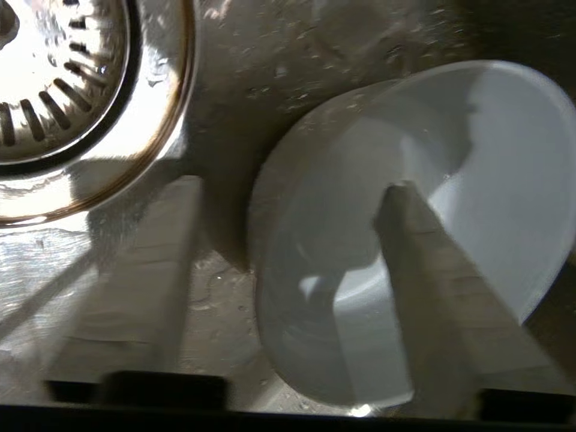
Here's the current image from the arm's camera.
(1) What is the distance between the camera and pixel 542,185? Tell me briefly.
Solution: Approximately 0.179 meters.
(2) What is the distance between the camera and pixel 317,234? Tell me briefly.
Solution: Approximately 0.181 meters.
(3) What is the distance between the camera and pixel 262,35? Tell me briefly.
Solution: Approximately 0.146 meters.
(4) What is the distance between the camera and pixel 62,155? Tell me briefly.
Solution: Approximately 0.127 meters.
